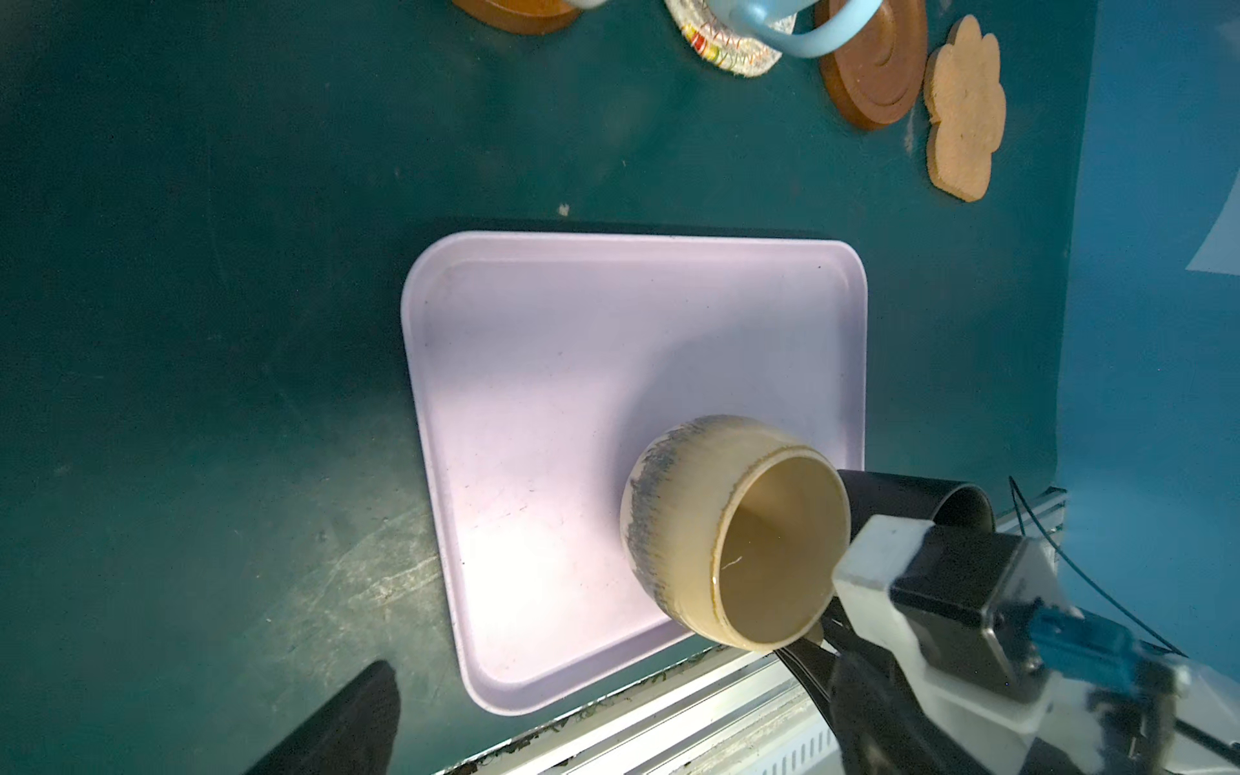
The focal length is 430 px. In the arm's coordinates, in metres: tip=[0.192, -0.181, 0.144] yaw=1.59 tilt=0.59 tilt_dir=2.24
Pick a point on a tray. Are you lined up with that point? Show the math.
Tray: at (578, 340)
Where the gripper would land: (479, 509)
Error right in the picture ≈ 0.052 m
Error up in the picture ≈ 0.076 m
Picture right, in the arm's axes = (cos(yaw), sin(yaw)) = (cos(1.59), sin(1.59)) = (-0.019, 1.000)
Picture up, in the arm's axes = (-sin(yaw), cos(yaw)) = (-1.000, -0.019)
Move = error right × picture right + error up × picture up = 0.052 × (-0.019, 1.000) + 0.076 × (-1.000, -0.019) = (-0.077, 0.051) m
Goal = tip + move = (0.192, -0.181) + (-0.077, 0.051) = (0.115, -0.130) m
Distance to move = √((-0.077)² + 0.051²) = 0.092 m
Lined up (within 0.02 m)? 0.092 ≥ 0.02, so no
